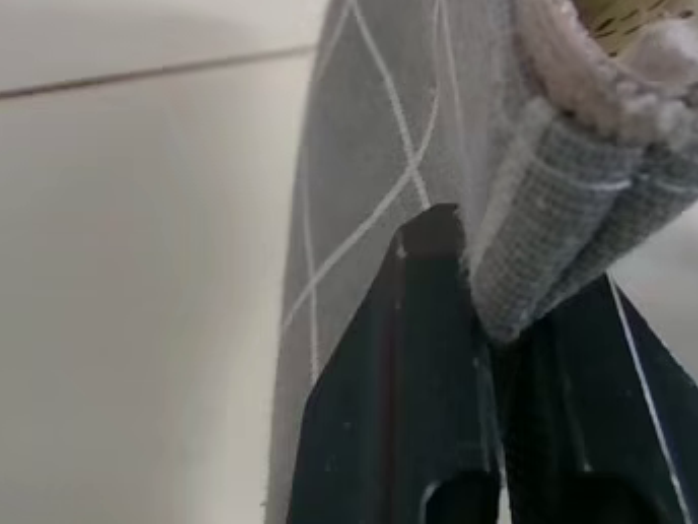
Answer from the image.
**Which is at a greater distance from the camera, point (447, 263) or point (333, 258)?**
Point (333, 258).

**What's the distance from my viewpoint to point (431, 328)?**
It's roughly 65 mm from the lens.

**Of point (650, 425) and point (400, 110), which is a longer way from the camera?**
Point (400, 110) is more distant.

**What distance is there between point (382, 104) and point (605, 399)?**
approx 75 mm

